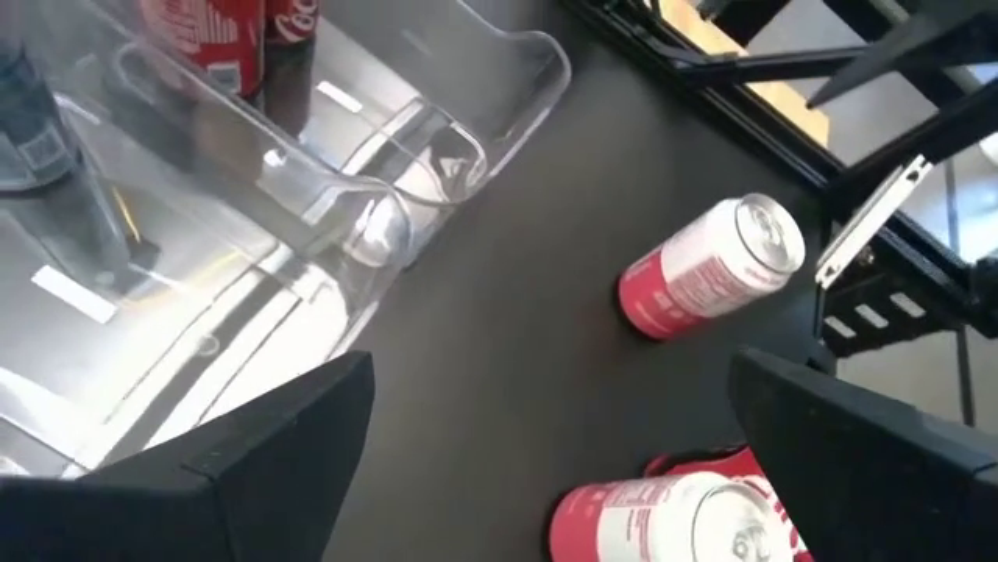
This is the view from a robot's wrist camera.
[request] Advance the TCP 350 millimeters along its approach direction: would it remain short of the pinkish can at (725, 263)?
[reply] no
[request] how far left or right do the fingers have to go to be in line with the pinkish can at (725, 263)
In millimetres, please.
[reply] right 124
[request] Need the vertical delta between the gripper's pointing axis and the red can at (209, 28) in gripper coordinates. In millimetres, please.
[reply] up 94
[request] Quick check: fingertips to the red can at (209, 28), along the approach axis, how far in millimetres? Digits only.
[reply] 200
[request] Tell me the sideways offset of the red can at (209, 28) relative to the end effector. In millimetres, please.
[reply] left 167
